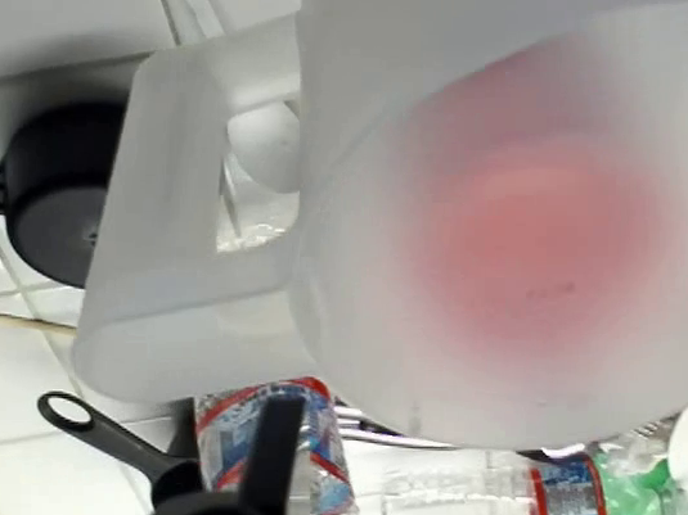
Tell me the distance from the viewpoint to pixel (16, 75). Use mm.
393mm.
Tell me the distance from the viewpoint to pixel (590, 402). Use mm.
240mm.
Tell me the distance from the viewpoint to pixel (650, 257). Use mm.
231mm.
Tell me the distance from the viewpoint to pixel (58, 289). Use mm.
472mm.
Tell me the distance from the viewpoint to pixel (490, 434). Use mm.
239mm.
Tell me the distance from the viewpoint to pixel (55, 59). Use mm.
389mm.
